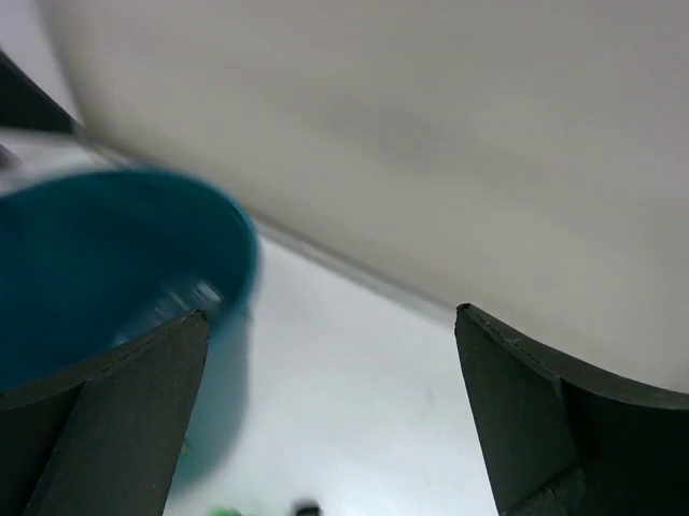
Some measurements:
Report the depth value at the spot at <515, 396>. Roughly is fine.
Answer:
It's 96 millimeters away.
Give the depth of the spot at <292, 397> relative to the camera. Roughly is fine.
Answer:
541 millimeters or so.
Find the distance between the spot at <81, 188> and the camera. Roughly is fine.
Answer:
Roughly 380 millimeters from the viewpoint.
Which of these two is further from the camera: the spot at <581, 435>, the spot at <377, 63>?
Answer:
the spot at <377, 63>
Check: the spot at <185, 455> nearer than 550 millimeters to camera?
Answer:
Yes.
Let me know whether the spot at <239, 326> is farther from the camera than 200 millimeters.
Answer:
Yes.
